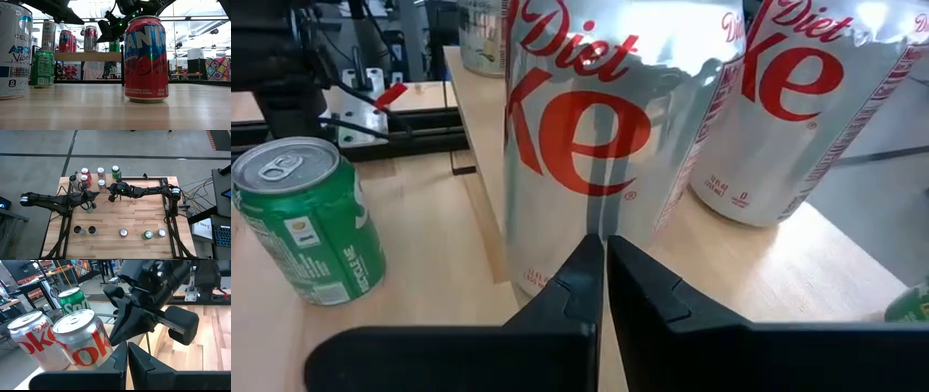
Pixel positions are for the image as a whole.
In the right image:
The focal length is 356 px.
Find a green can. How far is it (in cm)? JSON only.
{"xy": [308, 218], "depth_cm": 21.2}
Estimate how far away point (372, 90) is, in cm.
47.7
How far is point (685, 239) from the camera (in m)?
0.187
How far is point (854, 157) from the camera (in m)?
2.362
